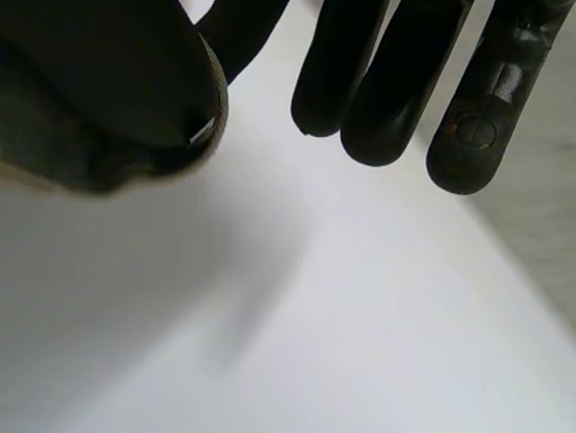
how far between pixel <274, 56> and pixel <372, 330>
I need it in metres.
Approximately 0.201 meters
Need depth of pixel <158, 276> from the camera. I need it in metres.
Approximately 0.168 meters
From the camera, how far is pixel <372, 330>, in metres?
Approximately 0.244 meters
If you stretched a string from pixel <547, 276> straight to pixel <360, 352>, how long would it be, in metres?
Approximately 0.391 meters
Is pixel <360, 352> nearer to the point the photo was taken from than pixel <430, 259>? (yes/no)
Yes
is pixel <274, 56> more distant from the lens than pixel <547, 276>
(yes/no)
No
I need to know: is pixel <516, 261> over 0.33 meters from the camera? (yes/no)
Yes
